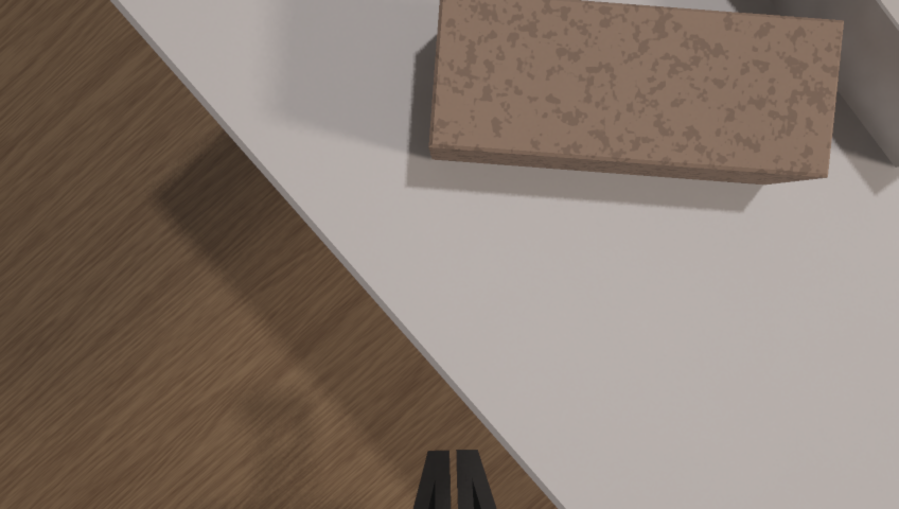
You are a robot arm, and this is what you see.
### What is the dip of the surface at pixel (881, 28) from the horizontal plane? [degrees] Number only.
90

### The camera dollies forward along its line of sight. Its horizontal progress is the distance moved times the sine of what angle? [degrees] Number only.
3

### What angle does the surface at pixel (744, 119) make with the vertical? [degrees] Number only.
90

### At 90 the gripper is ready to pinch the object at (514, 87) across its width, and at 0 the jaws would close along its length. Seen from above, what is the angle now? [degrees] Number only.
6

